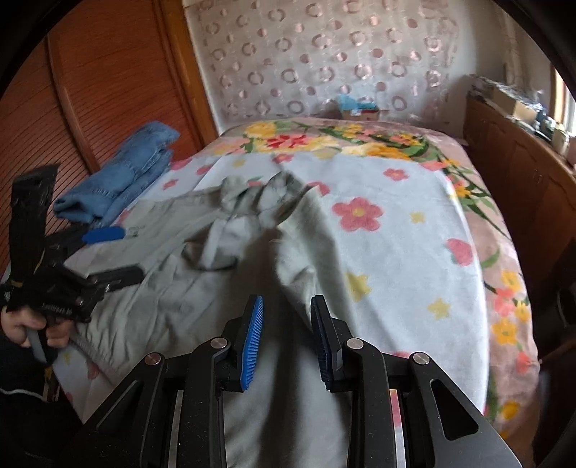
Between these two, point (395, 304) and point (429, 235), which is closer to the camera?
point (395, 304)

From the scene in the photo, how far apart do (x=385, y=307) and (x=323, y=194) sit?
9.06 inches

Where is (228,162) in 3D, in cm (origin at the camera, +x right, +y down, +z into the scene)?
(-16.0, -21.3, 53.7)

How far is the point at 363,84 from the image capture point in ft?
4.874

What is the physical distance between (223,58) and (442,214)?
7.551ft

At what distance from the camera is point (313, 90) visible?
1671 mm

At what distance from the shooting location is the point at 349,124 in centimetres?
125.5

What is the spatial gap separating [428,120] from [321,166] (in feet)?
5.867

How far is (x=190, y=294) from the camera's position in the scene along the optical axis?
0.248 meters

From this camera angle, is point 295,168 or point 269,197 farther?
point 295,168

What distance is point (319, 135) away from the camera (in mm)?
1146

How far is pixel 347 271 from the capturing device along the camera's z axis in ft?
0.909

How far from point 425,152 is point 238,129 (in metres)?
1.154

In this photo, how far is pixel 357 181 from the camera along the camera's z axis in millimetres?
412

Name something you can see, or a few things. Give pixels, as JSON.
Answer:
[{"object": "pants", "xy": [215, 288]}, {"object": "slatted wooden door", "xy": [90, 90]}]

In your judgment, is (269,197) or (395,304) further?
(269,197)

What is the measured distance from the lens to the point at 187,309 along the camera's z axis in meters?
0.235

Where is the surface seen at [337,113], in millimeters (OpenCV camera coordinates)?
(421, -1192, 1773)
